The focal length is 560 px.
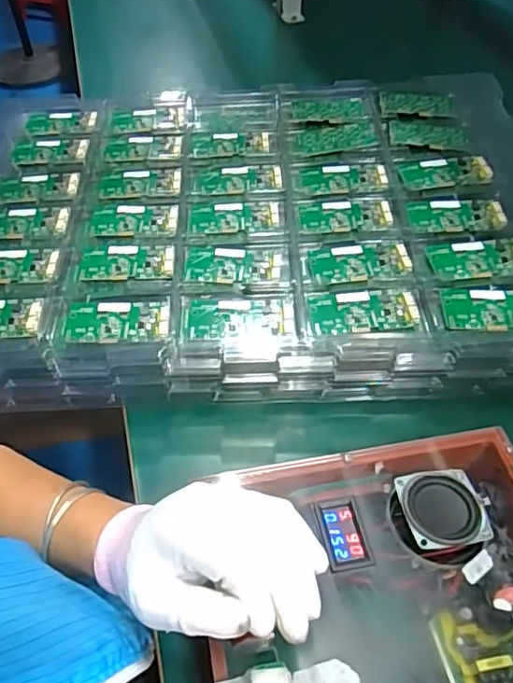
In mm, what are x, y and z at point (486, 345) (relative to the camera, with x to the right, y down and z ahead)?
(197, 3, 499)

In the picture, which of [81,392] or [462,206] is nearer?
[81,392]

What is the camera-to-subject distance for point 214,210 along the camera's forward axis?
2.008ft

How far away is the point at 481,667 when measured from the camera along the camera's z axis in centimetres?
36.3

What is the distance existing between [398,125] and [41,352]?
503mm

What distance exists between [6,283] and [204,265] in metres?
0.199

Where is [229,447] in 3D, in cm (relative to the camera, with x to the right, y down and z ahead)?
(-2.7, 9.9, 52.1)

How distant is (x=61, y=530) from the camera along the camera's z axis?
35.5 cm

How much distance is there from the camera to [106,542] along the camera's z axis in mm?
344

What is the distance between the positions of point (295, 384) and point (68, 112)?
1.645 ft

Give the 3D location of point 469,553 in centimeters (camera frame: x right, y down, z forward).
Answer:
(13.6, 13.7, 37.1)

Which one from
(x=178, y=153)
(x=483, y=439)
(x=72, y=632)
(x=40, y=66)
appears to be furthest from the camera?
(x=40, y=66)

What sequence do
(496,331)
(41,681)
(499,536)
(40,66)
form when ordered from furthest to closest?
(40,66)
(496,331)
(499,536)
(41,681)

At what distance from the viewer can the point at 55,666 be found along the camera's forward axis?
0.243m

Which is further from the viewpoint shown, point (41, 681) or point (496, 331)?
point (496, 331)

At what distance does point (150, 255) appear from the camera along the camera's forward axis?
566mm

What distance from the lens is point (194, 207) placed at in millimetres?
616

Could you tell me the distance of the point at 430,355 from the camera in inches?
19.54

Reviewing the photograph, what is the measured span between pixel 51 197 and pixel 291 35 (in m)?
0.742

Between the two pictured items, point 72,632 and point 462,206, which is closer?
point 72,632

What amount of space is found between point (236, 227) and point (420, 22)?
865 mm

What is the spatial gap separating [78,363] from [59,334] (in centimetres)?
3.5

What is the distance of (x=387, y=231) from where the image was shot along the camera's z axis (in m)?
0.587
